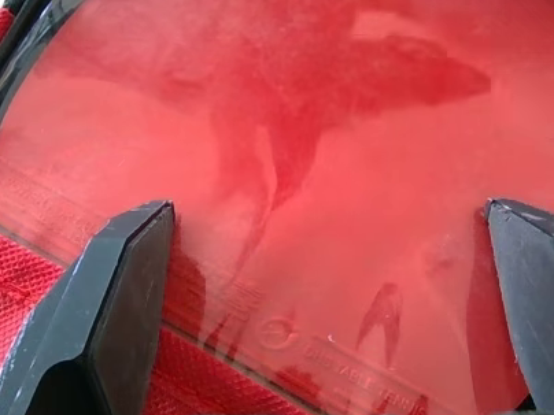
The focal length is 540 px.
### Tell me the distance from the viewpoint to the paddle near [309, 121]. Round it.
around 14 centimeters

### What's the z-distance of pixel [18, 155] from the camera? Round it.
around 14 centimeters

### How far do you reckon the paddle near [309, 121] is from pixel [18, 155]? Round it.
around 8 centimeters

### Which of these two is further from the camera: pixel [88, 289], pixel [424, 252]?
pixel [424, 252]

